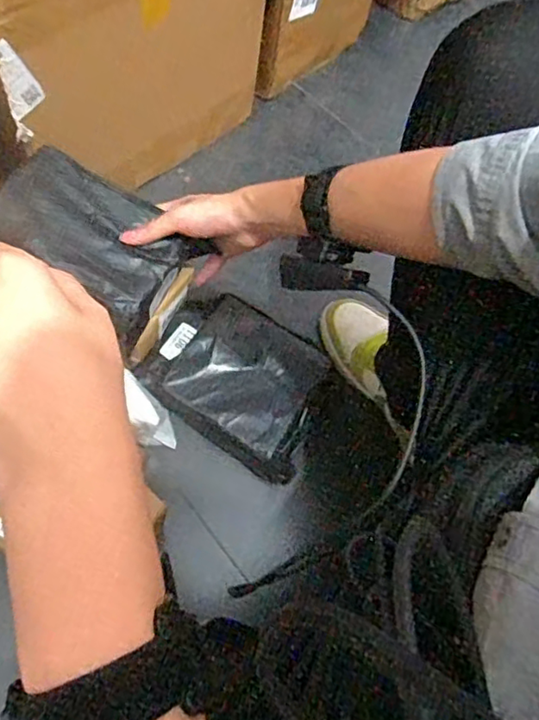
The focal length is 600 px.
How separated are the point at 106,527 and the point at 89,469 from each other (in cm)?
2.2

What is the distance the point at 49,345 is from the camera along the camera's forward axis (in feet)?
0.792

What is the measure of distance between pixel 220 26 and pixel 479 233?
0.649 m

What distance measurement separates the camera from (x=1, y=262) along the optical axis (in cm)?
24.0

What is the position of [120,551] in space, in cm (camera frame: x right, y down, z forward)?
(-5.6, 6.9, 22.1)

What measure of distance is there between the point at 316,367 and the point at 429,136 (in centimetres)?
99.0

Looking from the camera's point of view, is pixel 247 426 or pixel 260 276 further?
pixel 260 276

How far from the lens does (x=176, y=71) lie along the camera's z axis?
84.6cm

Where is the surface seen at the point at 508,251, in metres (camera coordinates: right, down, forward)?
(0.140, -0.068, 0.384)

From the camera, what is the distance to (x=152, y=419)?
57.1 cm

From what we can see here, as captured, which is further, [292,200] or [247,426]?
[247,426]

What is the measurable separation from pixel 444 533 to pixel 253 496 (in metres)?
0.409

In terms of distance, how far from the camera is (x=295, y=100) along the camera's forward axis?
3.505 feet

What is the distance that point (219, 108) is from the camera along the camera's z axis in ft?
3.263

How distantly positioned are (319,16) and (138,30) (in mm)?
424

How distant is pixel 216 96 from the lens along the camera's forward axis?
96.7 centimetres

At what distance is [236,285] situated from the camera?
2.959 feet

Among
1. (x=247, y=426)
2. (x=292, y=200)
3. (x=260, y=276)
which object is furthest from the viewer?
(x=260, y=276)

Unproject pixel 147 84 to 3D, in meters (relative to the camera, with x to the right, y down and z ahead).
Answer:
(-0.176, -0.396, 0.811)

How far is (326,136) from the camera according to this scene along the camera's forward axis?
42.68 inches

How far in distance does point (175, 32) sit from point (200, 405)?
1.674ft

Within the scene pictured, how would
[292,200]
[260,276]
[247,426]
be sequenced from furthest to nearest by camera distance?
[260,276] > [247,426] > [292,200]
